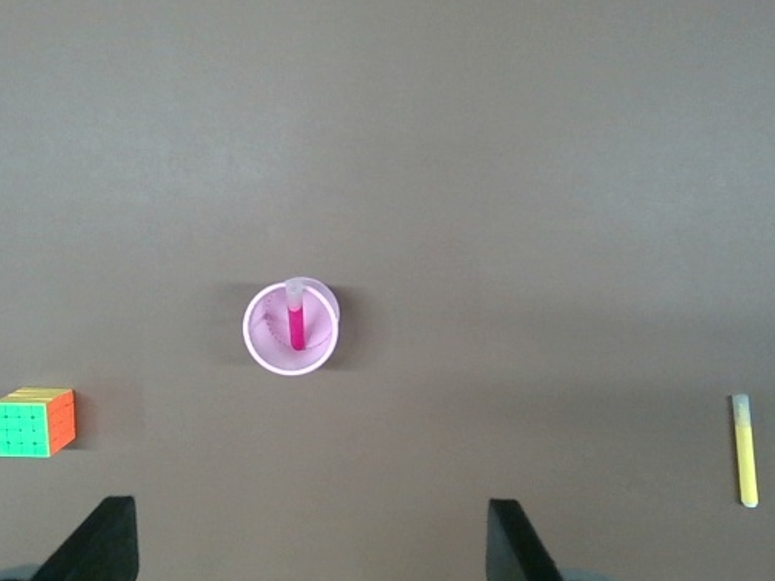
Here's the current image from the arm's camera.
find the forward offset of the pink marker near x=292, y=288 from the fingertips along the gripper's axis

0.424m

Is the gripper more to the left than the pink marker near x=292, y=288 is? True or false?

False

